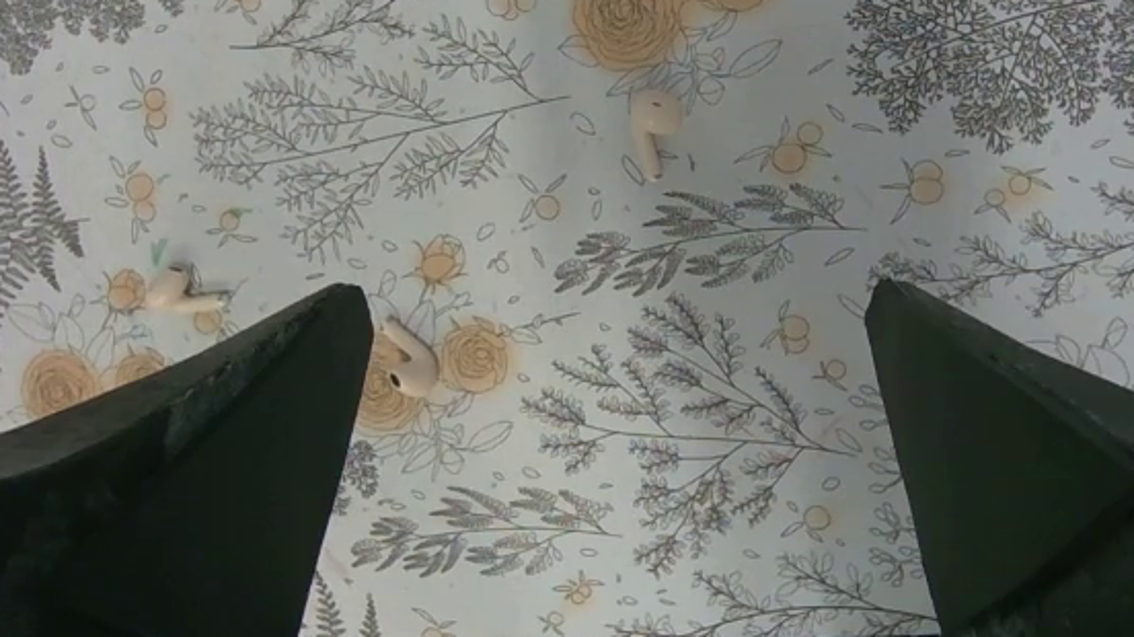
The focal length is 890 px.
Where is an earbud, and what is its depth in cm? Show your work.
Location: (654, 101)
Endpoints: (657, 91), (657, 179)
Apparent size = 179 - 91 = 88 px
Real size ≈ 3.1 cm
Depth = focal length × real size / apparent size = 890 × 3.1 / 88 = 31.4 cm
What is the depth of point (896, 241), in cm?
30.7
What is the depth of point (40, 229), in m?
0.37
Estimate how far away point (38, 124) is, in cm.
36.9
